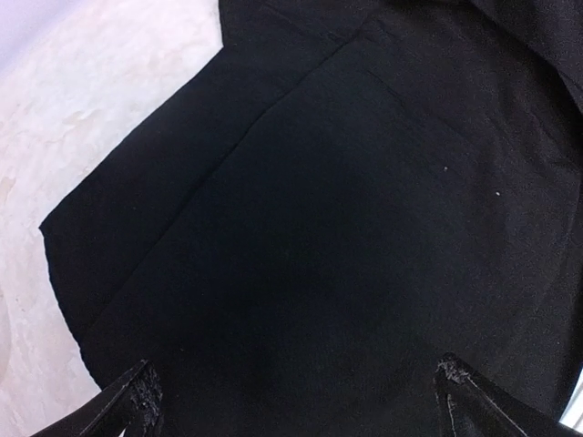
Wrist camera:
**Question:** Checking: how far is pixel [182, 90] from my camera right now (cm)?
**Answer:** 25 cm.

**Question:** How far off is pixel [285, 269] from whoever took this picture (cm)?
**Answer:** 21 cm.

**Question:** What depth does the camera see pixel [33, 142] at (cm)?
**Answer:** 26 cm.

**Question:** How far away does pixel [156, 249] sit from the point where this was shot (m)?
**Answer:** 0.22 m.

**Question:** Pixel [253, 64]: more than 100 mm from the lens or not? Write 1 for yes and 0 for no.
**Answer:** 1

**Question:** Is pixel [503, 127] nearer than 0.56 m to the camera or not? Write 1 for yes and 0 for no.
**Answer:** 1

